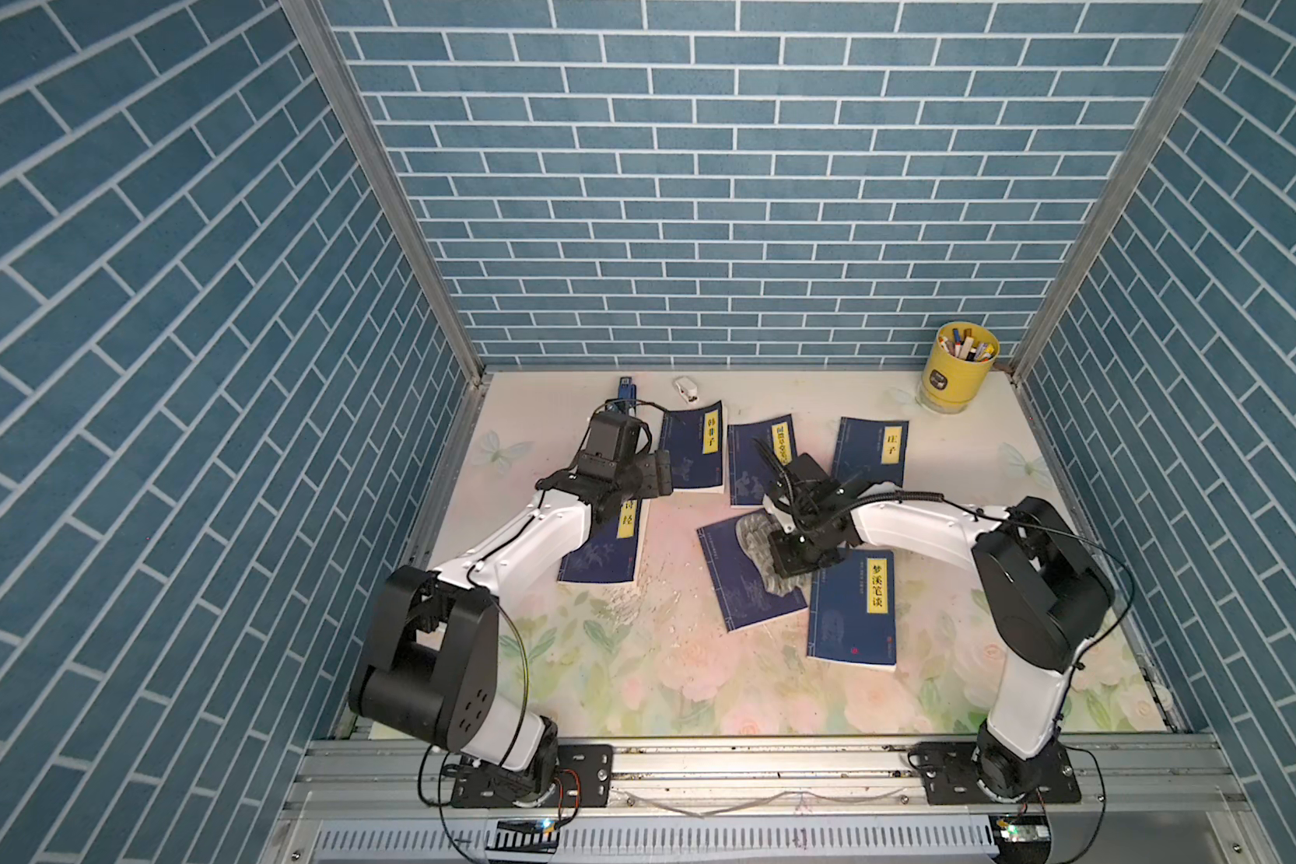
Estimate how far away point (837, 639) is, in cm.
85.8
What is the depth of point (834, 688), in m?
0.830
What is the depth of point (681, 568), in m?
0.946
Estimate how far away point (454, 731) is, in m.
0.436
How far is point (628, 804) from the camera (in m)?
0.733
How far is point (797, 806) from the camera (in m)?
0.735
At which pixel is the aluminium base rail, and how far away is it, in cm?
(767, 809), 72.9 cm
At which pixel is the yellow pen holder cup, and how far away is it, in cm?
(955, 374), 108.7 cm
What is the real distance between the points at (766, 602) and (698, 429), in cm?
36.0
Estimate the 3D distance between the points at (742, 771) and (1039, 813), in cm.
38.3
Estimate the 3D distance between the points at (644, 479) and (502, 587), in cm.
35.2
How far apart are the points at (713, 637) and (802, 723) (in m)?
0.172
